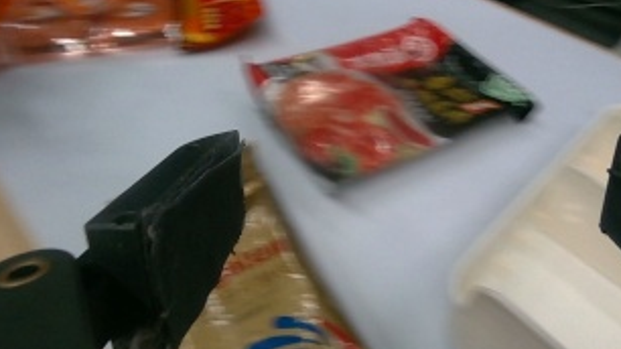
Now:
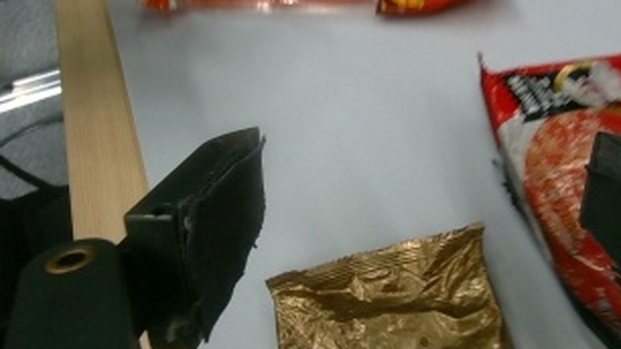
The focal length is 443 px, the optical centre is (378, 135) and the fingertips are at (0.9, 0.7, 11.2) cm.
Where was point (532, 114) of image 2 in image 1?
[278, 81]
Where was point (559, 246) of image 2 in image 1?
[300, 139]
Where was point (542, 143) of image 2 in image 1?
[285, 94]
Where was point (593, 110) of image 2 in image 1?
[314, 75]
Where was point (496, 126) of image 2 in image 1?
[256, 90]
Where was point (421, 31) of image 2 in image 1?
[211, 57]
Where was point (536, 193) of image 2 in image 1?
[283, 119]
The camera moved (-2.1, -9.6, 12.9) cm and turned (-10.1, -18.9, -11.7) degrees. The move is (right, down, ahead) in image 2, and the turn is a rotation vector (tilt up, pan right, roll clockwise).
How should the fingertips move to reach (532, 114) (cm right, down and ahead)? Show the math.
Same point in image 1: (278, 81)
Lens distortion: small
Corrected for the turn = (278, 81) rotated by (10.1, 18.9, 11.7) degrees = (446, -4)
Shift in y = -4 - 114 = -118 px
Pixels from centre = -4 - 135 = -139 px
Depth = (focal length * move down - pixels from centre * move ahead) / shift = (443 * (-9.6) - (-139) * 12.9) / (-118) = (-4252.8 - (-1793.1)) / (-118) = -2459.7 / (-118) = 20.8 cm
Right of the camera = (x - centre x) * depth / focal length = (532 - 378) * 20.8 / 443 = 7.2 cm
Down from the camera = (y - centre y) * depth / focal length = (114 - 135) * 20.8 / 443 = -1.0 cm
From the fingertips = (right, down, depth) - fingertips = (7.2, -1.0, 20.8) - (0.9, 0.7, 11.2) = (6.3, -1.7, 9.6) cm
Between the fingers? no
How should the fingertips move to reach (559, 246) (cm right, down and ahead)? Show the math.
Same point in image 1: (300, 139)
Lens distortion: small
Corrected for the turn = (300, 139) rotated by (10.1, 18.9, 11.7) degrees = (456, 59)
Shift in y = 59 - 246 = -187 px
Pixels from centre = 59 - 135 = -76 px
Depth = (focal length * move down - pixels from centre * move ahead) / shift = (443 * (-9.6) - (-76) * 12.9) / (-187) = (-4252.8 - (-980.4)) / (-187) = -3272.4 / (-187) = 17.5 cm
Right of the camera = (x - centre x) * depth / focal length = (559 - 378) * 17.5 / 443 = 7.2 cm
Down from the camera = (y - centre y) * depth / focal length = (246 - 135) * 17.5 / 443 = 4.4 cm
From the fingertips = (right, down, depth) - fingertips = (7.2, 4.4, 17.5) - (0.9, 0.7, 11.2) = (6.3, 3.7, 6.3) cm
Between the fingers? no
